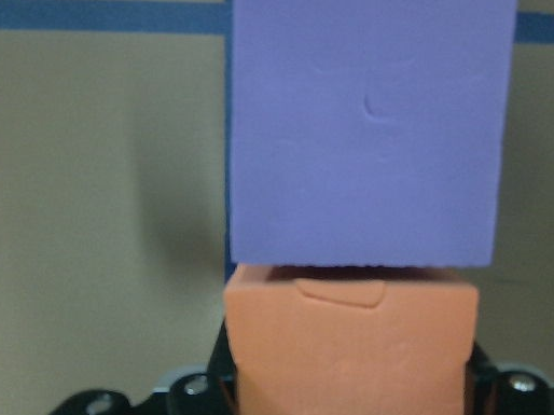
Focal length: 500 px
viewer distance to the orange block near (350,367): 11.7 cm.
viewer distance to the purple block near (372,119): 10.1 cm.
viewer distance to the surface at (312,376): 11.8 cm.
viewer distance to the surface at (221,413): 9.7 cm.
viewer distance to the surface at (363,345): 11.7 cm.
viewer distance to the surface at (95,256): 17.3 cm.
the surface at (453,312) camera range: 11.5 cm.
